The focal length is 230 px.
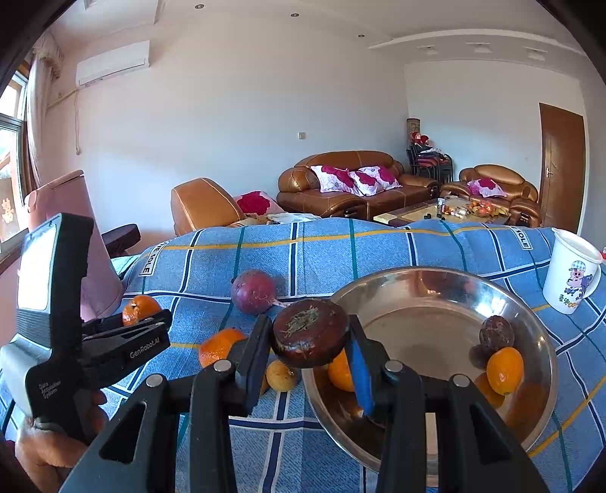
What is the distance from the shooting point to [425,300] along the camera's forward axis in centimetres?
24.2

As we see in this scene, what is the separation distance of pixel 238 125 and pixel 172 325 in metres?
2.446

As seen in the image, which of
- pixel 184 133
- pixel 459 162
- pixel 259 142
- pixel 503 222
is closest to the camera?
pixel 503 222

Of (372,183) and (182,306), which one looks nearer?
(182,306)

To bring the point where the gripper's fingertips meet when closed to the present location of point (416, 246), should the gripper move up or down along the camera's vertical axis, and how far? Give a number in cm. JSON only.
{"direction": "up", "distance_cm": 5.5}

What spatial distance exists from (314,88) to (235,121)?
3.832 feet

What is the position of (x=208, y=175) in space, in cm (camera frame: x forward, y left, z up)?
(211.2, 98.3, 87.5)

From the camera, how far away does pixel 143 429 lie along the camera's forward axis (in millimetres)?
39

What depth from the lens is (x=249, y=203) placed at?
1.853m

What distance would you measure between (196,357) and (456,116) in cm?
456.0

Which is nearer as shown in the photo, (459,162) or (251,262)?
(251,262)

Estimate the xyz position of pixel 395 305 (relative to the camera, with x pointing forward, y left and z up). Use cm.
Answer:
(24.4, -10.0, -4.9)

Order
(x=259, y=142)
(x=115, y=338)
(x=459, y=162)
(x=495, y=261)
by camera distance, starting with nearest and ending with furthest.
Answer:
(x=115, y=338), (x=495, y=261), (x=259, y=142), (x=459, y=162)

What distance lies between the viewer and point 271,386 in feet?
0.541

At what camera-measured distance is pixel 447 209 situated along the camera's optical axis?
1.589m

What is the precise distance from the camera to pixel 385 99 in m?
3.078

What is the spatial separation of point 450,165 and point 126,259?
4.367m

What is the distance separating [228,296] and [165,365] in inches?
4.92

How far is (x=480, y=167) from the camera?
2.644m

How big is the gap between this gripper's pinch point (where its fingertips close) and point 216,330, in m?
0.151

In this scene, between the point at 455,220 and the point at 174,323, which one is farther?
the point at 455,220

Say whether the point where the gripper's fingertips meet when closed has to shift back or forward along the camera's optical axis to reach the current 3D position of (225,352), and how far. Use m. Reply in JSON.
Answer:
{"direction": "forward", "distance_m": 0.042}

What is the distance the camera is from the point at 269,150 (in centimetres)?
239.2

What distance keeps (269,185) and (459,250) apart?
2.497 meters

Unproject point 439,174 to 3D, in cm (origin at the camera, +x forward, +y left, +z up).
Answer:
(310.3, -215.6, 139.3)

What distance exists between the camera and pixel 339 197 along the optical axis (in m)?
2.075

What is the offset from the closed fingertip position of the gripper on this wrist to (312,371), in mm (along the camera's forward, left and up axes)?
(22, -4, -41)
